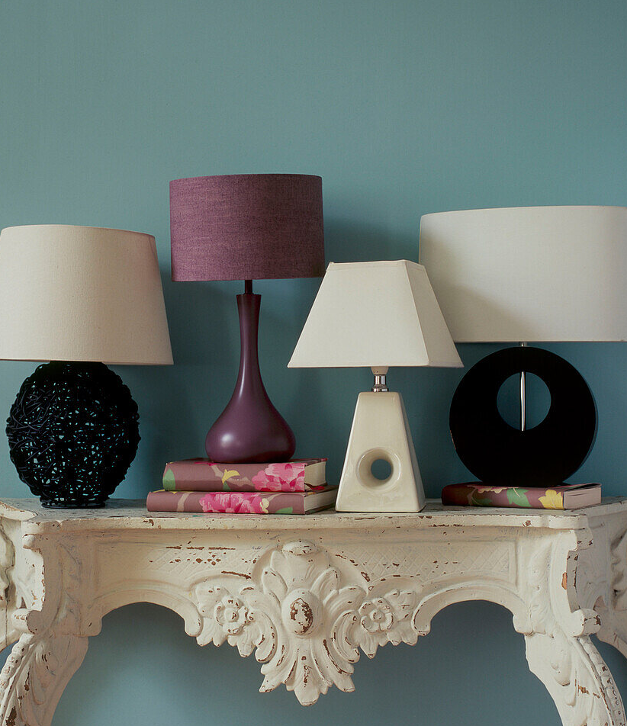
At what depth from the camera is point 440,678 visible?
1.46 m

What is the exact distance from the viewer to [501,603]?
1.19 meters

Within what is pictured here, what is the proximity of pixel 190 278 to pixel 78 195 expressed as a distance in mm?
398

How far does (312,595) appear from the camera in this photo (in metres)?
1.17

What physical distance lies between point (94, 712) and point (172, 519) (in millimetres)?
570

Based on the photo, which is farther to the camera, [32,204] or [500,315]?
[32,204]

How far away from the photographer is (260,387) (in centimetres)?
132

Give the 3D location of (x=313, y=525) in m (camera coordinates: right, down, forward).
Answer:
(0.00, 0.23, 1.16)

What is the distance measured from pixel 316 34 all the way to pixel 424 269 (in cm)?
54

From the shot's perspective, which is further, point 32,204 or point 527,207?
point 32,204

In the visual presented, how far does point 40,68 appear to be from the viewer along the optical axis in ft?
5.07

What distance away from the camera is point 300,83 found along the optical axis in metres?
1.49

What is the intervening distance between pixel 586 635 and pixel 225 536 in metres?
0.52

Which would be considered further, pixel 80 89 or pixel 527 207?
pixel 80 89

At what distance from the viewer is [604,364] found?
1.42 meters

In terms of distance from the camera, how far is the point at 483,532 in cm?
117

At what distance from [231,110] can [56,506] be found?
2.49 feet

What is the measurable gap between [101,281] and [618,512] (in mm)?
869

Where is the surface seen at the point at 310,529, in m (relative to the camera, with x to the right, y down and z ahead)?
(0.00, 0.24, 1.18)

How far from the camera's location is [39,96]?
154 centimetres

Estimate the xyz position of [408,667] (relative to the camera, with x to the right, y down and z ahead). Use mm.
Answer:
(169, 541, 1465)
